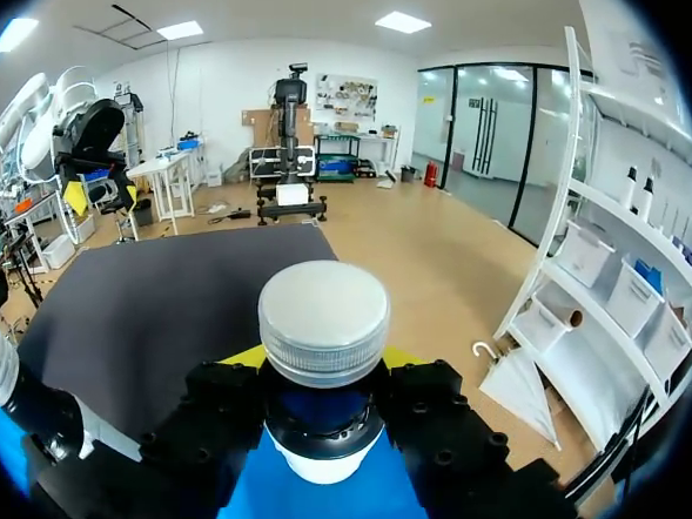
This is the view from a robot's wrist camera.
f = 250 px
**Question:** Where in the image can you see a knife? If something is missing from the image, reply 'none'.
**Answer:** none

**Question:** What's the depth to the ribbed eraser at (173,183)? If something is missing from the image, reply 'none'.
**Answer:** none

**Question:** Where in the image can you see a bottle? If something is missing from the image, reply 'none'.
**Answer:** (324,323)

